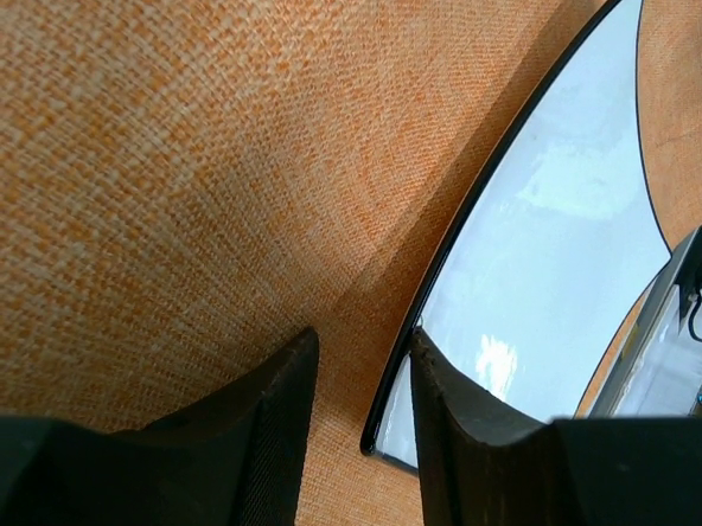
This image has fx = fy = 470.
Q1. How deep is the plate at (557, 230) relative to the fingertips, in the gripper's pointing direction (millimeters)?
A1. I'd say 80 mm.

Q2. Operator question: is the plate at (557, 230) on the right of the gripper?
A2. Yes

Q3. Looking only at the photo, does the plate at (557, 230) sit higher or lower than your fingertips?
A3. In the photo, the plate at (557, 230) appears higher than the fingertips.

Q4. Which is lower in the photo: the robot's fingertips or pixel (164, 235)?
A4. In the photo, the robot's fingertips appear lower than pixel (164, 235).

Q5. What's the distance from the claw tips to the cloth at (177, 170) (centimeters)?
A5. The fingertips are 7.4 cm from the cloth at (177, 170).

